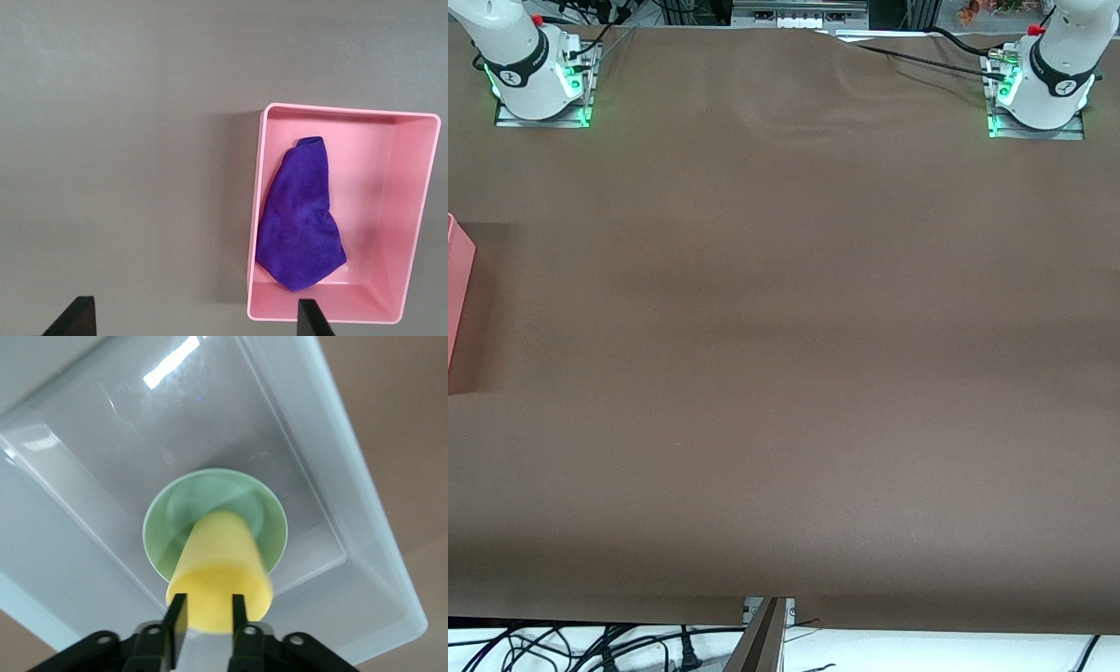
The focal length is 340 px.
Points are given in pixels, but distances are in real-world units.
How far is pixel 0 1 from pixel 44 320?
531 mm

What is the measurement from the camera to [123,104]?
541 millimetres

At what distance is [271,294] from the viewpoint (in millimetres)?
573

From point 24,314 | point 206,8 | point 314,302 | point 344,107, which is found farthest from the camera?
point 24,314

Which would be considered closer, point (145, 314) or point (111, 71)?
point (111, 71)

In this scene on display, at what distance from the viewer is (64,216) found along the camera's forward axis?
1.873 ft

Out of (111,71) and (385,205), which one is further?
(385,205)

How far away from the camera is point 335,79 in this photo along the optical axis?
0.547 metres

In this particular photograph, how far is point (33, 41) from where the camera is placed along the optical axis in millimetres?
521

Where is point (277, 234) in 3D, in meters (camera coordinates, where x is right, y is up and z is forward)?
(0.089, -0.111, 0.570)

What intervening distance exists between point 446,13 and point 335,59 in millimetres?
183

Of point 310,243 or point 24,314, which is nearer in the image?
point 310,243

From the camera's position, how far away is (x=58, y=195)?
564 millimetres

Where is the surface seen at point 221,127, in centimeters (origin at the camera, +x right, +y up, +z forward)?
(-0.4, 6.3, 55.4)

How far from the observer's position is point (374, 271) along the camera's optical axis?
593 millimetres

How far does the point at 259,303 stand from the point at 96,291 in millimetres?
290

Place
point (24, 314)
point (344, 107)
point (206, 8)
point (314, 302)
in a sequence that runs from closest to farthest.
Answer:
point (314, 302), point (206, 8), point (344, 107), point (24, 314)

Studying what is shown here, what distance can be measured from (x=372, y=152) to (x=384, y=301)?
247mm

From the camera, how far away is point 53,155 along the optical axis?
1.811 ft

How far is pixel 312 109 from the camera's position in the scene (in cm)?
47.7

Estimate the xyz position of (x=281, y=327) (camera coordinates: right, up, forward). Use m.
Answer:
(0.107, -0.296, 0.625)

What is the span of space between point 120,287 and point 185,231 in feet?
0.518

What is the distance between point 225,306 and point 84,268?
0.259 metres
